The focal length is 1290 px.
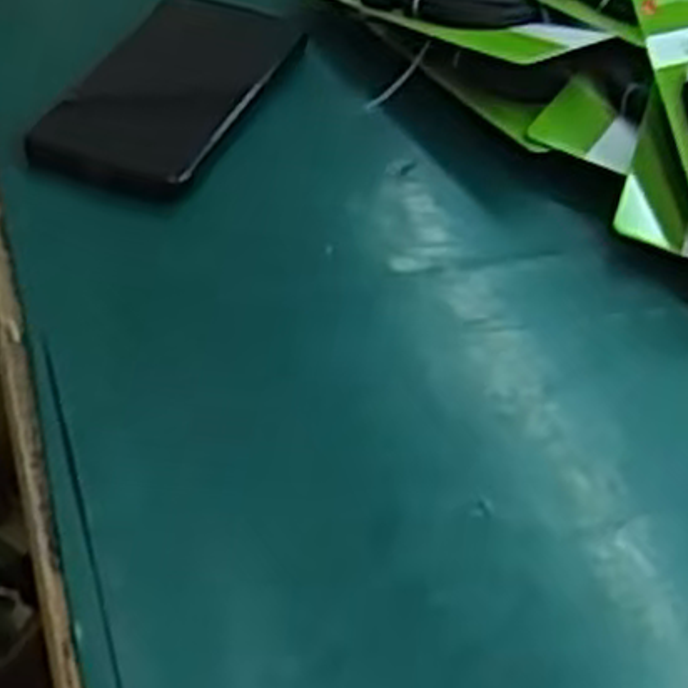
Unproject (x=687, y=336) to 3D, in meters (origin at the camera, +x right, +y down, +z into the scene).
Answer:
(0.140, -0.003, 0.520)

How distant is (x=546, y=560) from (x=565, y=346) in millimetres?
110

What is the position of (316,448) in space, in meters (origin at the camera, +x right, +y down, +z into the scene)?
(-0.010, 0.037, 0.454)

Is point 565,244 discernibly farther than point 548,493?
Yes

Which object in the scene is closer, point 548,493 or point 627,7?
point 548,493

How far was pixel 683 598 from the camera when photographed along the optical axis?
41.3 cm

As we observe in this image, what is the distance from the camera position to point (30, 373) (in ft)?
1.568

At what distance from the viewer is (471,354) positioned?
0.496 metres

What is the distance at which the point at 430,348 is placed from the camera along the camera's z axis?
1.644ft

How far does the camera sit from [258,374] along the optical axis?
48.5 centimetres

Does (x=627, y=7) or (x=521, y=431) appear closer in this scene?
(x=521, y=431)

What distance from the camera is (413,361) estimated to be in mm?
495

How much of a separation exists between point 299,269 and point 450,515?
0.148 metres

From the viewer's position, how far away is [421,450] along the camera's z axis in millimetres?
459

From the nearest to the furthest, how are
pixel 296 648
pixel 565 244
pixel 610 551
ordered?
pixel 296 648 → pixel 610 551 → pixel 565 244

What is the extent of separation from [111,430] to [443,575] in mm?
129

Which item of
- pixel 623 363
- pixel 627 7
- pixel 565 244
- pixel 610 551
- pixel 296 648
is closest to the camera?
pixel 296 648

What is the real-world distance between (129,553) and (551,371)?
0.177 m

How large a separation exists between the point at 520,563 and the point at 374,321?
0.131m

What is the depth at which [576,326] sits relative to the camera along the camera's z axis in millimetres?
513

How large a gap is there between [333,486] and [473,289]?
4.89 inches

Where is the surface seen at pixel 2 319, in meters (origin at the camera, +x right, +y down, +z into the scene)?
(-0.128, -0.009, 0.498)

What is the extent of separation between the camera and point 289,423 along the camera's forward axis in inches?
18.18
